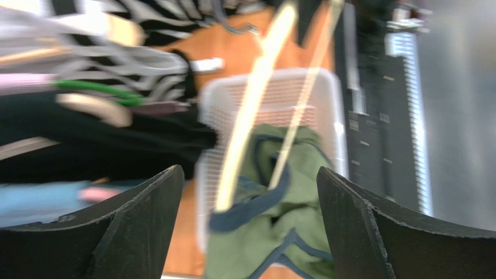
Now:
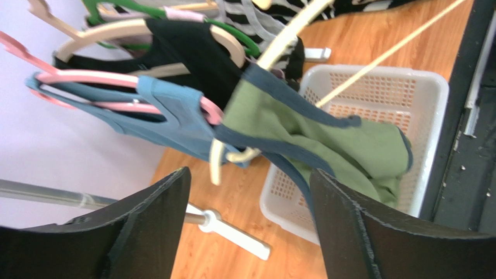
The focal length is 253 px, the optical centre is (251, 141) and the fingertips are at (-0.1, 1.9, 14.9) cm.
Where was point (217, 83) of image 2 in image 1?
[102, 146]
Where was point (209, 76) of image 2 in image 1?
[89, 142]
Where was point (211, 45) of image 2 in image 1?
[68, 117]
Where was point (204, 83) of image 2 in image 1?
[84, 147]
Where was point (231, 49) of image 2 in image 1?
[102, 113]
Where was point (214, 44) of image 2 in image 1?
[72, 115]
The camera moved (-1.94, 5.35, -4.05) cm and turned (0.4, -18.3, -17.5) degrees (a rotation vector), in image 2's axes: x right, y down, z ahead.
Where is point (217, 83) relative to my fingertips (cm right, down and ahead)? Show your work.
Same point in image 1: (102, 146)
Lens distortion: small
With the camera's turn undone = (102, 146) rotated by (-0.4, 18.3, 17.5) degrees = (200, 119)
Parallax in y = 119 − 83 = 36 px
Pixels from centre = 119 − 141 = -22 px
Depth = (focal length × move down − pixels from centre × move ahead) ÷ parallax = (253 × 5.35 − (-22) × (-4.05)) ÷ 36 = (1353.55 − 89.1) ÷ 36 = 1264.45 ÷ 36 = 35.1 cm
Right of the camera ≈ -4.8 cm
Down from the camera ≈ -8.2 cm
From the fingertips = (right, down, depth) − fingertips = (-4.8, -8.2, 35.1) − (-0.1, 1.9, 14.9) = (-4.7, -10.1, 20.2) cm
Between the fingers? no
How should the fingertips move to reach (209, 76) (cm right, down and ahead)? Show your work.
Same point in image 1: (89, 142)
Lens distortion: small
With the camera's turn undone = (89, 142) rotated by (-0.4, 18.3, 17.5) degrees = (191, 112)
Parallax in y = 112 − 76 = 36 px
Pixels from centre = 112 − 141 = -29 px
Depth = (focal length × move down − pixels from centre × move ahead) ÷ parallax = (253 × 5.35 − (-29) × (-4.05)) ÷ 36 = (1353.55 − 117.45) ÷ 36 = 1236.1 ÷ 36 = 34.3 cm
Right of the camera = (x − centre x) × depth ÷ focal length = (209 − 251) × 34.3 ÷ 253 = -5.7 cm
Down from the camera = (y − centre y) × depth ÷ focal length = (76 − 141) × 34.3 ÷ 253 = -8.8 cm
From the fingertips = (right, down, depth) − fingertips = (-5.7, -8.8, 34.3) − (-0.1, 1.9, 14.9) = (-5.6, -10.7, 19.4) cm
Between the fingers? no
